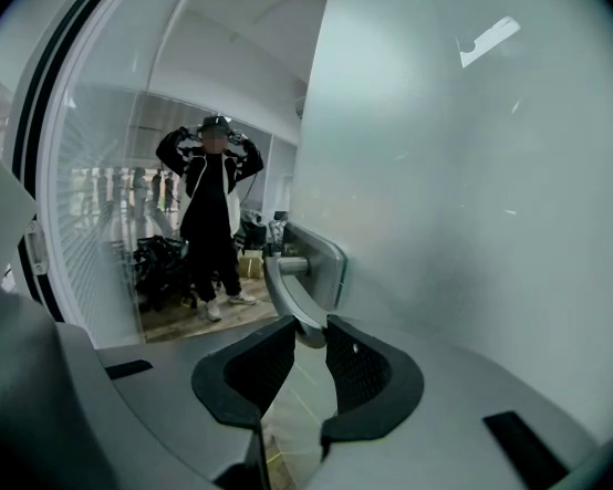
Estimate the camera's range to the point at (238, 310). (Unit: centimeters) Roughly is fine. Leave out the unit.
140

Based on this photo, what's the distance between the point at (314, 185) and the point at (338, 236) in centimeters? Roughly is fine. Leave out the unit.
8

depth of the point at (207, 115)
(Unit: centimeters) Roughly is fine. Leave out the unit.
171

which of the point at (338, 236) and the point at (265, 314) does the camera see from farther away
point at (265, 314)

